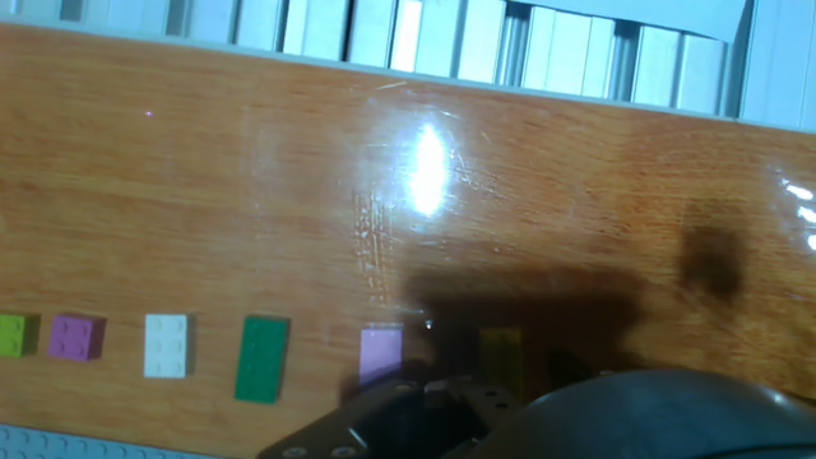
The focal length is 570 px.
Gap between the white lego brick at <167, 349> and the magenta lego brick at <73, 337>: 21 mm
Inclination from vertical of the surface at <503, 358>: 89 deg
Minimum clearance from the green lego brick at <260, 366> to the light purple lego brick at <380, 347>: 29 mm
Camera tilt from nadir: 2 deg
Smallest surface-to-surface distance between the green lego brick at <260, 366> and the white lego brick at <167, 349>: 19 mm
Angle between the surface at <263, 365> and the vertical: 89 deg
